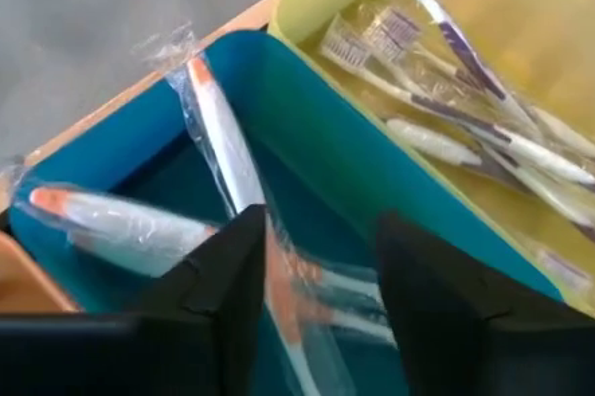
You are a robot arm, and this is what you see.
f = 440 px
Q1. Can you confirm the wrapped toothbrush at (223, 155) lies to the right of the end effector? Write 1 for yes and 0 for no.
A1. 0

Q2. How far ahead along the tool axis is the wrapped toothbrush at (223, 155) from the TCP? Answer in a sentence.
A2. To be level with the wrapped toothbrush at (223, 155), the gripper must still advance 6.1 cm.

